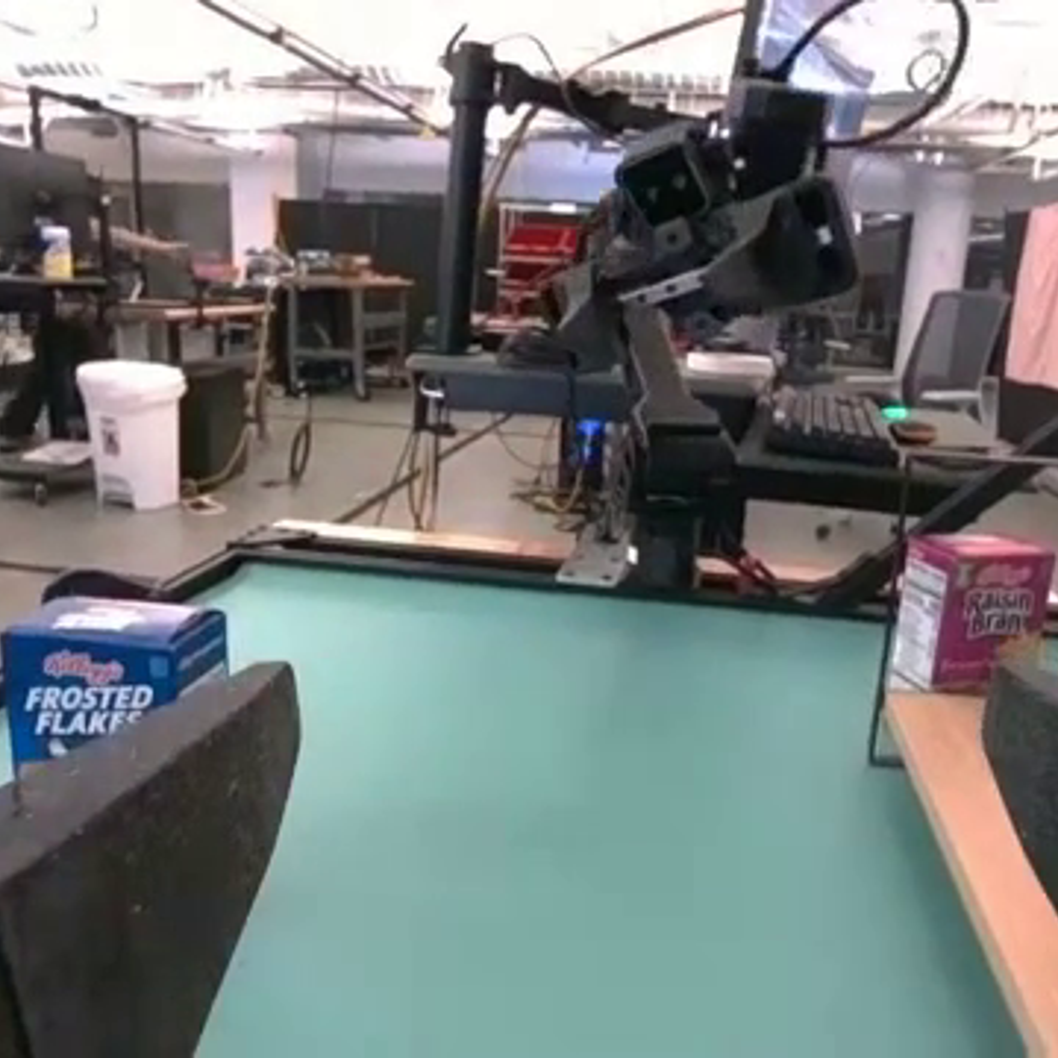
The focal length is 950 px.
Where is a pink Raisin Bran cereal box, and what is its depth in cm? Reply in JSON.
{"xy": [974, 589], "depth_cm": 55.3}
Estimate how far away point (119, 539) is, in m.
4.146
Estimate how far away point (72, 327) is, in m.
5.061
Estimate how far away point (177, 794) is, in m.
0.079
